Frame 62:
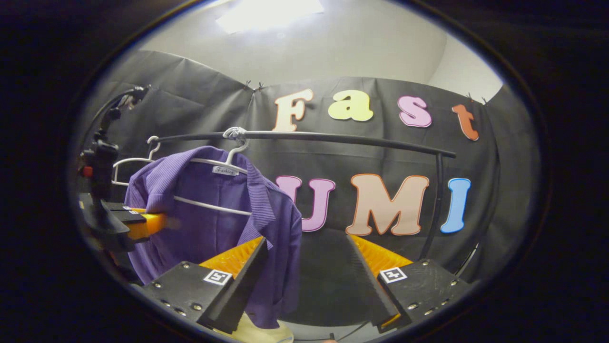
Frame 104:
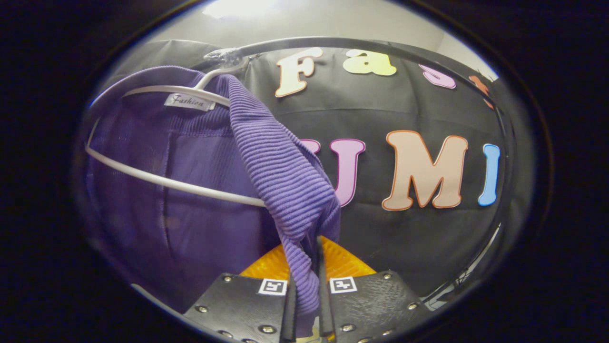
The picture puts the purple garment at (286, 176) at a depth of 3.9 inches.
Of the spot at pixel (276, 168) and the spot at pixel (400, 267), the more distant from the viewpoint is the spot at pixel (400, 267).
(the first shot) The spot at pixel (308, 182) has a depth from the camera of 27.3 inches.
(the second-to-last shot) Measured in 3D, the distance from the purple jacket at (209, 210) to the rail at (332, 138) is 10.4 inches.
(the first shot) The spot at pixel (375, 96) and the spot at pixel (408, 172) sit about 19.9 inches from each other.
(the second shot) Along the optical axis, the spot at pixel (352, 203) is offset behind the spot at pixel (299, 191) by 16.2 inches.
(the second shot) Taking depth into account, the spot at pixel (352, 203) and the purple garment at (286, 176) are 18.2 inches apart.
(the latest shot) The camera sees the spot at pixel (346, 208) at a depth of 20.4 inches.
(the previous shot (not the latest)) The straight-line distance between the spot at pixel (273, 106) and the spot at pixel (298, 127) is 12.0 inches.
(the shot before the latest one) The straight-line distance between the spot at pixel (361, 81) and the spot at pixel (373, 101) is 9.4 inches.
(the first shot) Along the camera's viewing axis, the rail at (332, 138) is 10.9 inches out.
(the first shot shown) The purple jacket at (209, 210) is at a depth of 8.0 inches.
